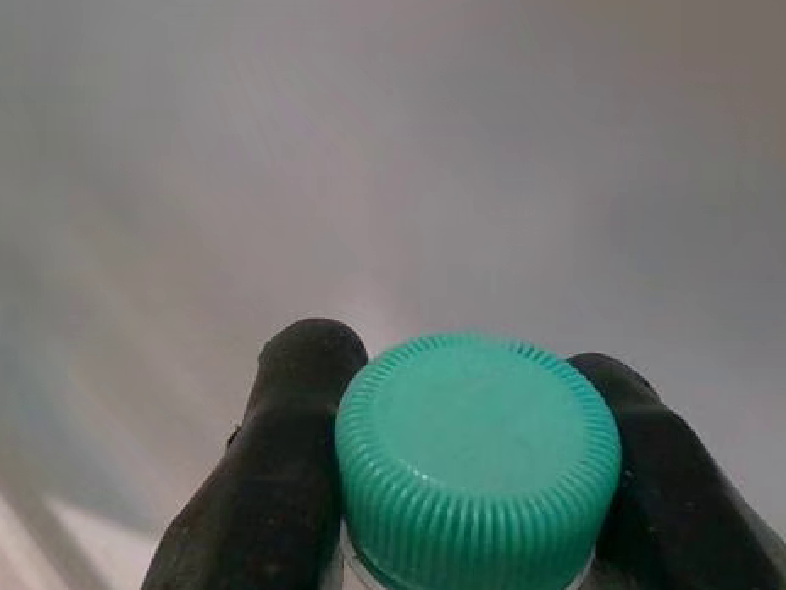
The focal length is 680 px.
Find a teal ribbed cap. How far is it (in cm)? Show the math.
Position in the image: (478, 445)
Endpoints: (343, 478), (617, 478)
Apparent size = 617 - 343 = 274 px
Physical size ≈ 2.8 cm
Distance from the camera = focal length · physical size / apparent size = 680 · 2.8 / 274 = 6.9 cm
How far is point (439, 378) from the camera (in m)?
0.07
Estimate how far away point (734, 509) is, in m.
0.06
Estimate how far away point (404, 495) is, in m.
0.06
